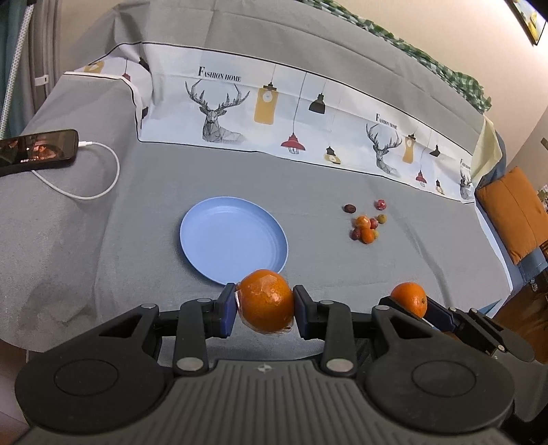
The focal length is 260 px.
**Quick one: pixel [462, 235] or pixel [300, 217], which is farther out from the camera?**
pixel [462, 235]

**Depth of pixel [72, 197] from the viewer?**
roughly 257 mm

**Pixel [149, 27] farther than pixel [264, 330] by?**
roughly 330 mm

